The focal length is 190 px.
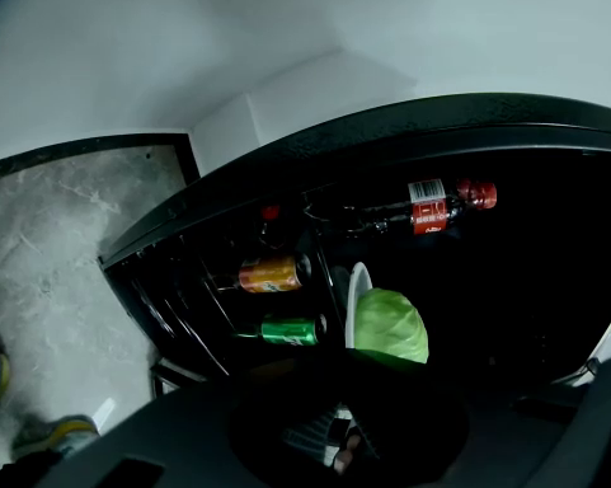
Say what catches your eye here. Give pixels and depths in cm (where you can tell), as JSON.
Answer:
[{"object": "green can", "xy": [291, 331]}, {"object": "orange can", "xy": [275, 275], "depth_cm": 28.7}, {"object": "red-capped bottle", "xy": [436, 207], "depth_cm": 12.7}]

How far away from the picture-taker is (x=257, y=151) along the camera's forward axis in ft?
0.373

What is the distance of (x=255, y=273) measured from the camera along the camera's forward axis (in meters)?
0.299

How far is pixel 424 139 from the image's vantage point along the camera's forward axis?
0.078 metres

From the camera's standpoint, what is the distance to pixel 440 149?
0.076m
